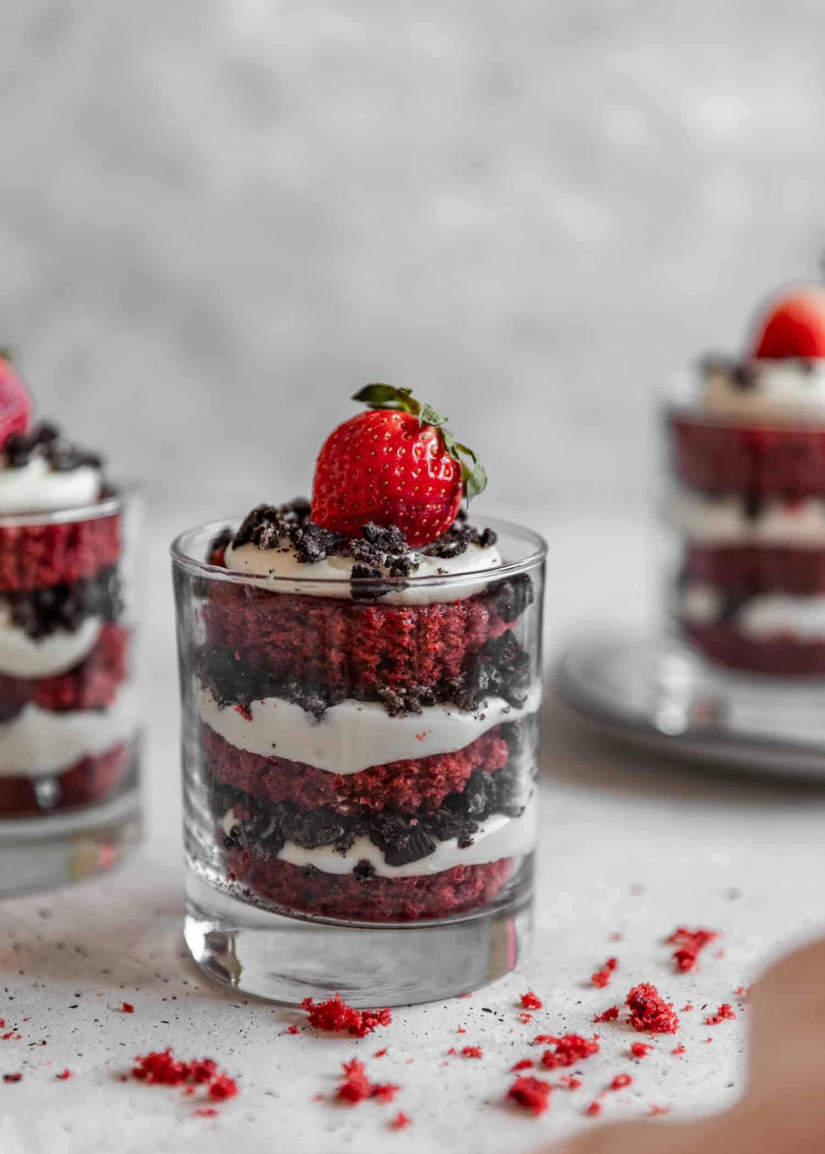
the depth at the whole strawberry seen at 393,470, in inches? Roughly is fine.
Somewhere near 17 inches.

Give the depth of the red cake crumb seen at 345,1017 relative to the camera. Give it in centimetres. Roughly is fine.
43 centimetres or so.

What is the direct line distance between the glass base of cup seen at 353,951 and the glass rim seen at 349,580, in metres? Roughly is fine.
Estimated: 0.08 metres.

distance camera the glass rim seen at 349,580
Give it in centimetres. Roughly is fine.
The camera is 42 centimetres from the glass rim seen at 349,580.

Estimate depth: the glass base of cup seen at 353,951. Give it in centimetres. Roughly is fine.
That's 44 centimetres.

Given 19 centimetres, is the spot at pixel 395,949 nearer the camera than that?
no

